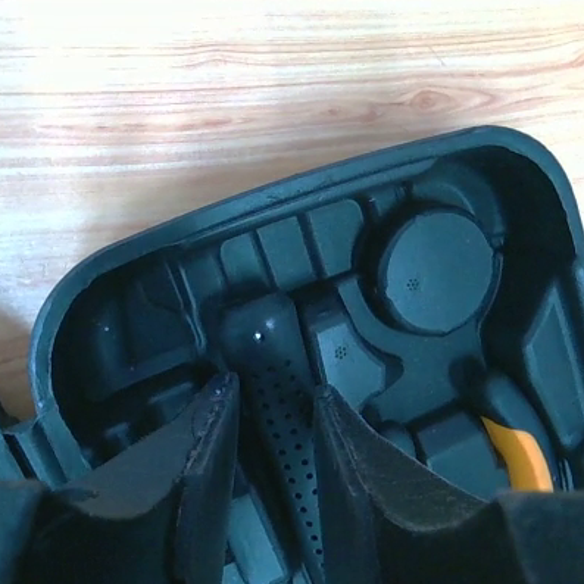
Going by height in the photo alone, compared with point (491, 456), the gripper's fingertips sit higher.
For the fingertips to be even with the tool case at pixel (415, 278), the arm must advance 28 mm.
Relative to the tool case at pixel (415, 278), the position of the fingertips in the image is lower.
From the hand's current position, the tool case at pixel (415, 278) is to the right.
